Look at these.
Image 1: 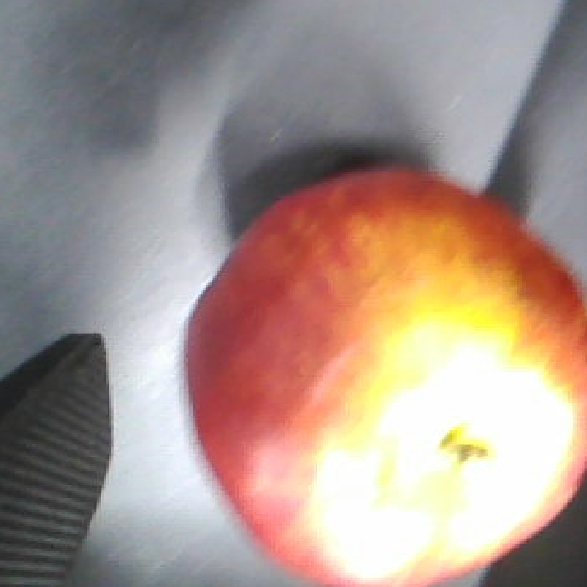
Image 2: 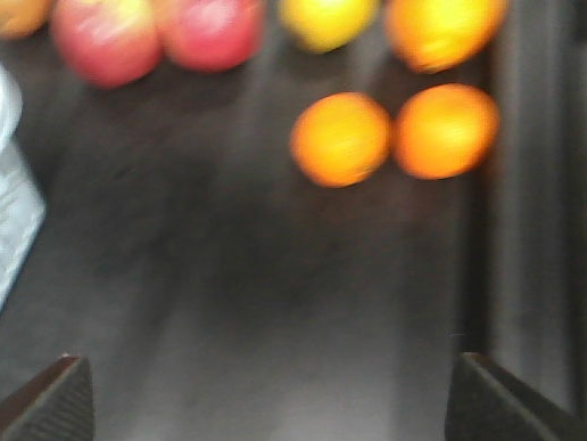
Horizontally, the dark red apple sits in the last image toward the left.
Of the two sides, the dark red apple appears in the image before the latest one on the right.
